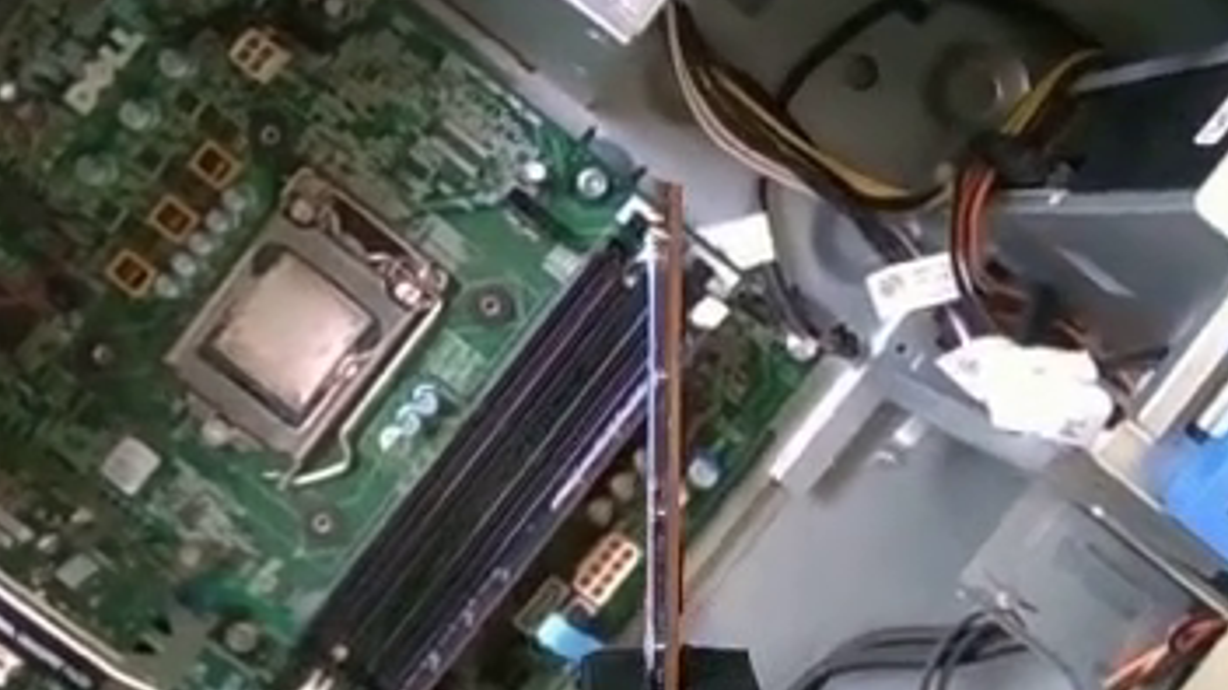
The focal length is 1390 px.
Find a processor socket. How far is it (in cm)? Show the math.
Position in the image: (330, 295)
Endpoints: (236, 426), (382, 221)
Apparent span = sqrt((382 - 236)^2 + (426 - 221)^2) = 252 px
Actual span: about 6.8 cm
Distance from the camera = focal length * actual span / apparent span = 1390 * 6.8 / 252 = 37.5 cm
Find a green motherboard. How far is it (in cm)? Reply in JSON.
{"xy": [190, 278], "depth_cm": 37.4}
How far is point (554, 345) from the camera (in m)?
0.370
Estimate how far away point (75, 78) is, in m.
0.371
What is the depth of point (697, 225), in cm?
38.2
